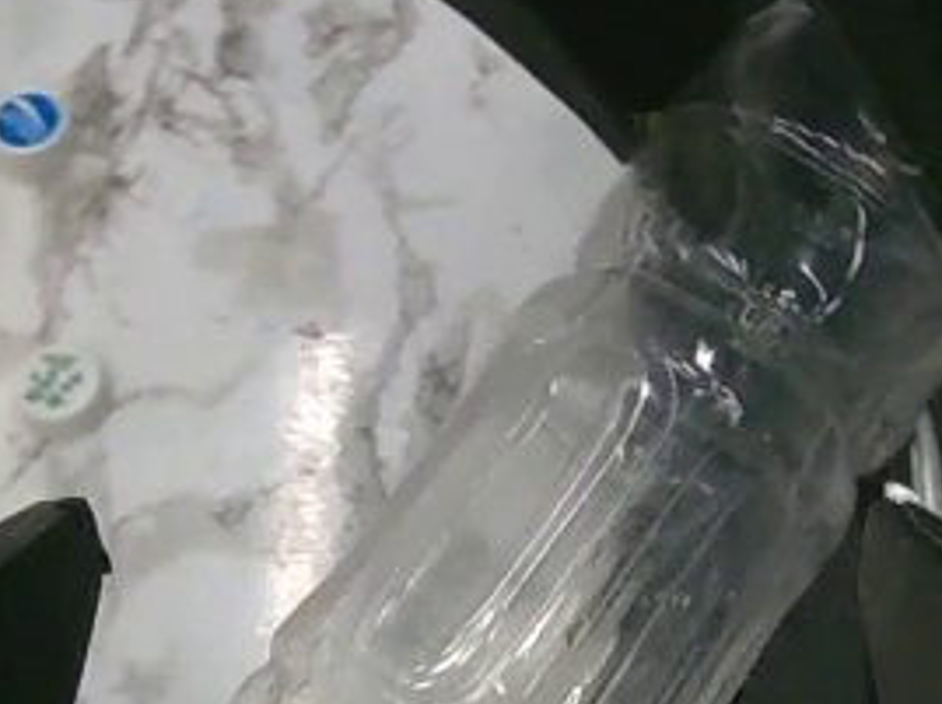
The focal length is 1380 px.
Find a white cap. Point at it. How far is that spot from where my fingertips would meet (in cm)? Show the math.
Where the fingertips would meet: pixel (472, 533), depth: about 14.9 cm
White cap: pixel (57, 387), depth: about 45.5 cm
Ahead = object depth - fingertip depth = 45.5 - 14.9 = 30.6 cm
Right of the fingertips: about -15.1 cm
Down from the fingertips: about -1.0 cm
Straight-line distance = sqrt(ahead^2 + right^2 + down^2) = sqrt(30.6^2 + (-15.1)^2 + (-1.0)^2) = 34.1 cm
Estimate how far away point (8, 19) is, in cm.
53.1
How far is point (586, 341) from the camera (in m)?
0.199
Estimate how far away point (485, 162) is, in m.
0.506
